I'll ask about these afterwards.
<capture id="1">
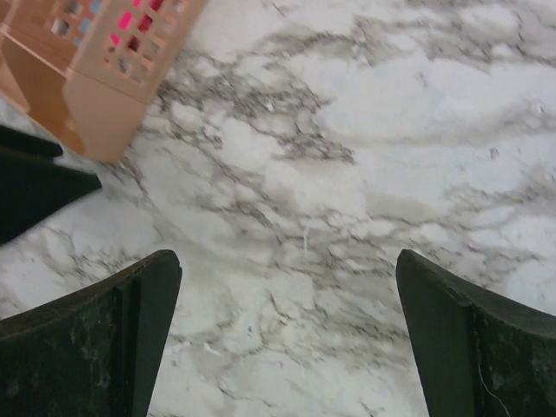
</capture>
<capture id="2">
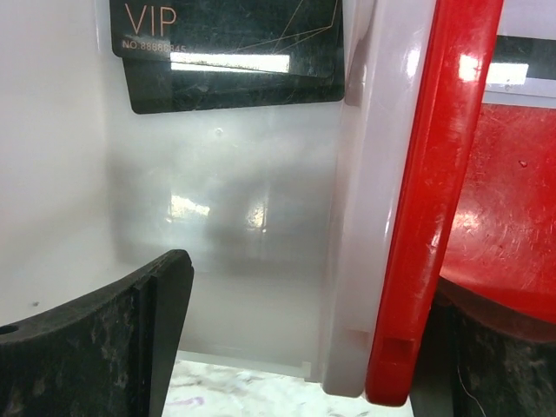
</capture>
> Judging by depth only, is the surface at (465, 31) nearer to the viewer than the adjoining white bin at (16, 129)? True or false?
True.
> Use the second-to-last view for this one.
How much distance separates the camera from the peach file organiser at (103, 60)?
About 30.3 cm.
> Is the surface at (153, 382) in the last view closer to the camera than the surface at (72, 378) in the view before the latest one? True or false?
False.
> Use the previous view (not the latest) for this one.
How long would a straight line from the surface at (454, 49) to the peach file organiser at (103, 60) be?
About 27.6 cm.
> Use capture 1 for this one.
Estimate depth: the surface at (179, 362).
About 35.2 cm.
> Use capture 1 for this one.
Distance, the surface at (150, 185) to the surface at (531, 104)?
About 33.1 cm.
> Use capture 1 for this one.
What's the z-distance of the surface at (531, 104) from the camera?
About 26.5 cm.
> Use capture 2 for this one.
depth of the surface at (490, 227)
About 15.2 cm.
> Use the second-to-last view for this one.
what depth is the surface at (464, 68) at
About 28.2 cm.
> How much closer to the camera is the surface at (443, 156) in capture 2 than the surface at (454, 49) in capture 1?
21.5 cm.
